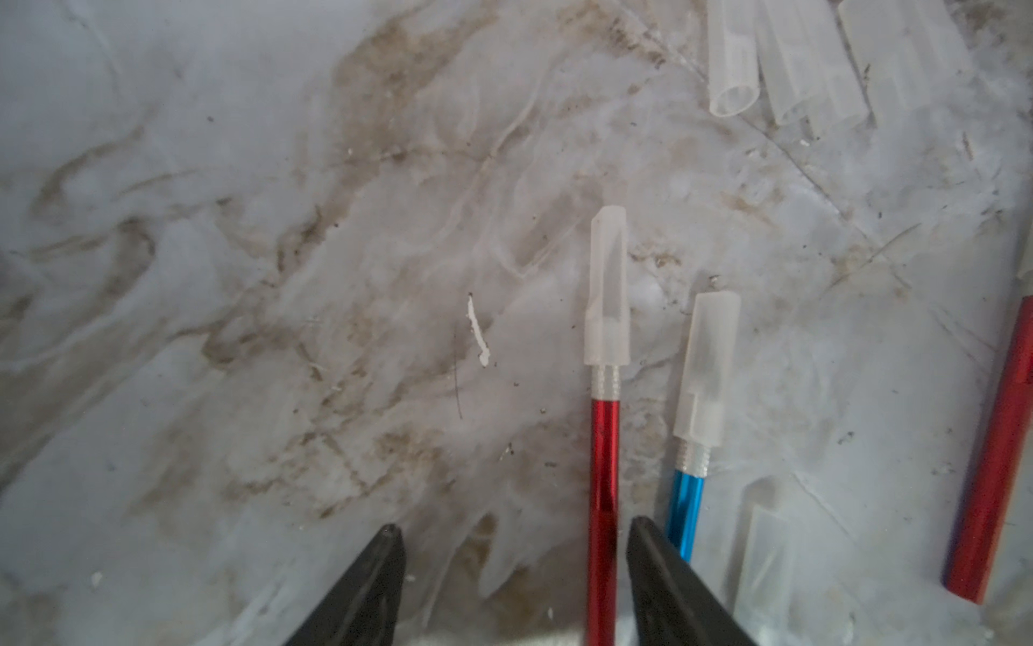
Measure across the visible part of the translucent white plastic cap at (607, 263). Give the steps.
Real size ≈ 4.4 cm
Edge pixels: (607, 206), (607, 365)
Apparent size = 365 - 206 = 159 px
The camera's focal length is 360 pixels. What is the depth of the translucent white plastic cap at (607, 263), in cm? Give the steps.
Distance from the camera = focal length * real size / apparent size = 360 * 4.4 / 159 = 10.0 cm
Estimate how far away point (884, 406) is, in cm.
11.8
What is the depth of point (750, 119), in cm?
11.5
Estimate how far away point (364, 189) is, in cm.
10.0
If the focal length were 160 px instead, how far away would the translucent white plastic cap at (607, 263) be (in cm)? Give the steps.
Distance from the camera = focal length * real size / apparent size = 160 * 4.4 / 159 = 4.4 cm
